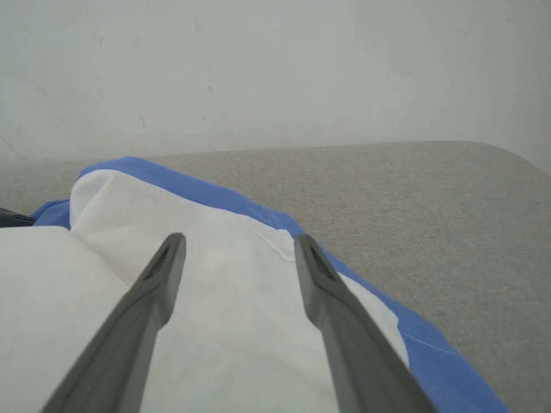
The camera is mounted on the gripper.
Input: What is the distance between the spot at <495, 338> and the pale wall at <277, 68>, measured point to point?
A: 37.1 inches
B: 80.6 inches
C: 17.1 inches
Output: C
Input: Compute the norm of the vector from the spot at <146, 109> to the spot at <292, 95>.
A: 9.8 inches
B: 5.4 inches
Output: A
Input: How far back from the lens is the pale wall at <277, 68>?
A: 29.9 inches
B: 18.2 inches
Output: B
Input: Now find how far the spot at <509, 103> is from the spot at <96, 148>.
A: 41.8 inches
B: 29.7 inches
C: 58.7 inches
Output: B
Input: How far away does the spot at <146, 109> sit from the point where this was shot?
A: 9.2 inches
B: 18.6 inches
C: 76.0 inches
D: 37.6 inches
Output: B
